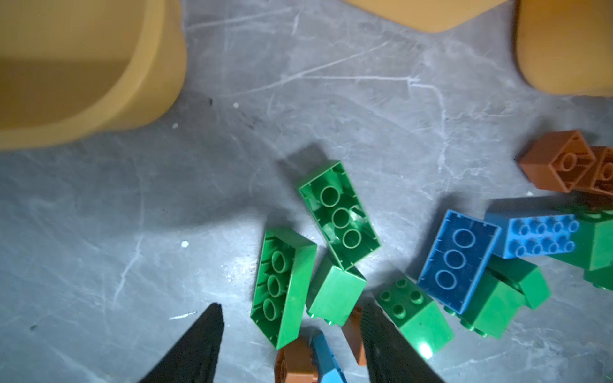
**Question:** If you want to line up with the blue brick at (460, 253), is it a left or a right move?
**Answer:** right

**Question:** How should the TCP move, along its own three axes, to reach the two-by-two brownish-orange brick at (294, 367)?
**Answer:** 0.0in to the right, then 3.1in down, then 0.8in forward

**Question:** Estimate the straight-line distance from the gripper tips to the green brick at (288, 251).
**Answer:** roughly 1.8in

**Question:** Camera distance of the blue brick at (460, 253)?
**Answer:** roughly 6.1in

